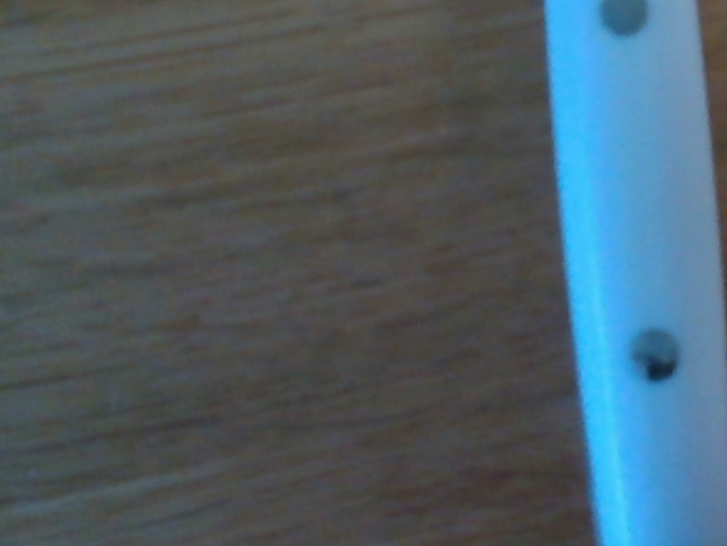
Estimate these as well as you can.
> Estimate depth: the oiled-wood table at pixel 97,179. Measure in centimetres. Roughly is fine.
Approximately 16 centimetres
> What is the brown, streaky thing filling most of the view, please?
A wooden surface
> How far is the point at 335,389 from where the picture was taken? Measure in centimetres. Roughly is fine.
Approximately 16 centimetres
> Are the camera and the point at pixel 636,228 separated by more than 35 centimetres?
No
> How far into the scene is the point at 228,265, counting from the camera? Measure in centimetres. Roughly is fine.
Approximately 16 centimetres
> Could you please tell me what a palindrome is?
A palindrome is a word or phrase that reads the same forwards and backwards, such as "level".
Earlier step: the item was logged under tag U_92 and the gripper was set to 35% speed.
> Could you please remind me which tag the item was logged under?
U_92
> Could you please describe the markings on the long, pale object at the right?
It has two round grey spots spaced apart along its length, the lower one partly black.
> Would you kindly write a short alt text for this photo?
A blurry close-up of a long, bluish-white object with round grey spots on a brown wooden surface.
